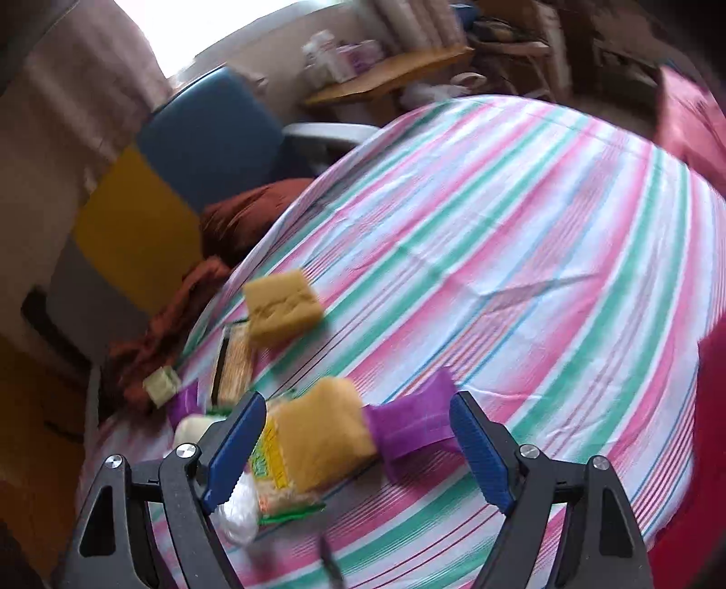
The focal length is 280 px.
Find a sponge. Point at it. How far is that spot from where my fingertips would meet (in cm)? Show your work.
Where the fingertips would meet: pixel (359, 392), depth ≈ 12.9 cm
Sponge: pixel (283, 307), depth ≈ 24.7 cm
Forward = object depth − fingertip depth = 24.7 − 12.9 = 11.8 cm
Right of the fingertips ≈ -6.7 cm
Down from the fingertips ≈ -4.4 cm
Straight-line distance = √(forward² + right² + down²) = √(11.8² + (-6.7)² + (-4.4)²) = 14.3 cm
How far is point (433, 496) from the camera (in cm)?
14.4
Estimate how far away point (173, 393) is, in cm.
25.4
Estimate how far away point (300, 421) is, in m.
0.176
